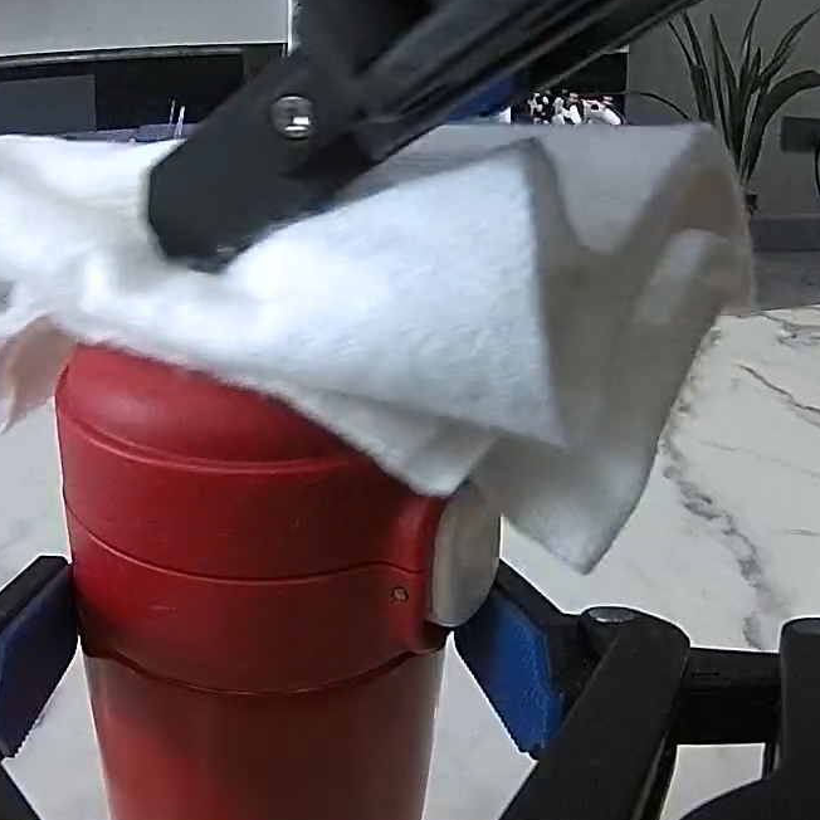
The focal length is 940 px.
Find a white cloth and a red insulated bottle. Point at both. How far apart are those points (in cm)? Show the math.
White cloth: at (502, 308), depth ≈ 9.8 cm
Red insulated bottle: at (257, 580), depth ≈ 11.4 cm
Difference across the image ≈ 4.2 cm
Depth difference = 11.4 − 9.8 = 1.6 cm
Distance = √(difference across the image² + depth difference²) = √(4.2² + 1.6²) = 4.5 cm
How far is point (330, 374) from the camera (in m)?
0.107
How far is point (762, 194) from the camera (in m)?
2.189
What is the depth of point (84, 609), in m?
0.128
